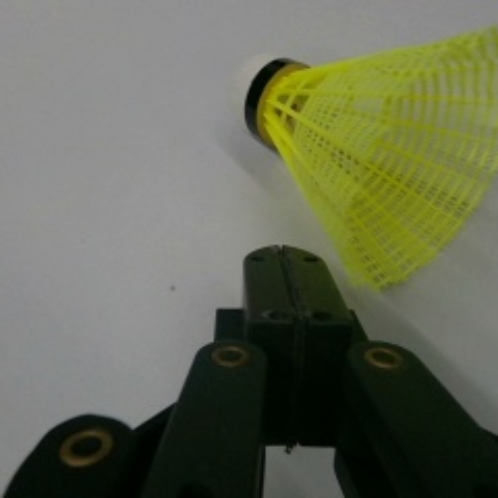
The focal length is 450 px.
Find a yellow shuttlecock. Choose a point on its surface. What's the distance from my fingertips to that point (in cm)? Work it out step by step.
Where the fingertips would meet: pixel (269, 275), depth ≈ 11.2 cm
Yellow shuttlecock: pixel (401, 171), depth ≈ 13.8 cm
Ahead = object depth - fingertip depth = 13.8 - 11.2 = 2.6 cm
Right of the fingertips ≈ 4.2 cm
Down from the fingertips ≈ -3.0 cm
Distance = sqrt(ahead^2 + right^2 + down^2) = sqrt(2.6^2 + 4.2^2 + (-3.0)^2) = 5.8 cm
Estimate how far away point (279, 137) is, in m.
0.131
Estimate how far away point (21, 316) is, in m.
0.141
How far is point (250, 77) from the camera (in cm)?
13.5
